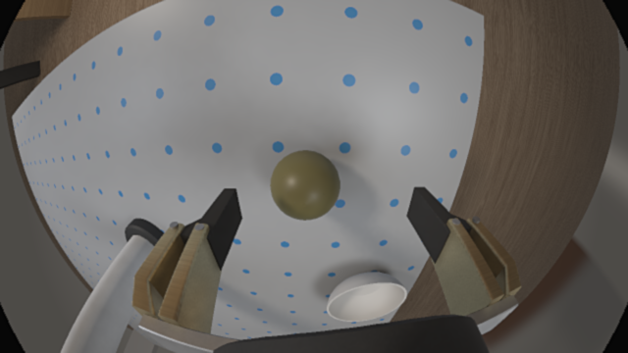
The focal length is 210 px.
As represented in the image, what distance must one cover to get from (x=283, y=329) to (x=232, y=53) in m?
0.482

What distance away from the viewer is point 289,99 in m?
0.166

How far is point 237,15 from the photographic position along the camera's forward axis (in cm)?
13.0

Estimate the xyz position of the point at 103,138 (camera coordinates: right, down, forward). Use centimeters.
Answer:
(-27.1, -4.9, 17.0)

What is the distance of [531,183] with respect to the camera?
926mm

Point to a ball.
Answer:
[305,184]

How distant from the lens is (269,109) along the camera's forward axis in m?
0.169

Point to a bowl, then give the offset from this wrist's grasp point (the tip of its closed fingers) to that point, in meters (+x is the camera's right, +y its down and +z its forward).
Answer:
(366, 297), offset (0.075, 0.175, 0.162)

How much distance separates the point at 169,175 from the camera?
0.196 m

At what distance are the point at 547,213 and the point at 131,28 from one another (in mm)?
2648

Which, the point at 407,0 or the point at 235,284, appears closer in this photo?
the point at 407,0

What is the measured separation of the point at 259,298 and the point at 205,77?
323mm

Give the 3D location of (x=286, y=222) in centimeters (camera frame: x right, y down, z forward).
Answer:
(-3.0, 4.9, 22.3)

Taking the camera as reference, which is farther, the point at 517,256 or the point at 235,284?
the point at 517,256

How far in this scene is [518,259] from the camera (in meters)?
1.355

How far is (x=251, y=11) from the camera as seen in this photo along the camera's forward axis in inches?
5.10

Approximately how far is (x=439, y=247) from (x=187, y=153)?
0.221m

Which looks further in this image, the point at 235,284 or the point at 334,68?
the point at 235,284

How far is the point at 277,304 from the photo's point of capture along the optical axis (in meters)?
0.307
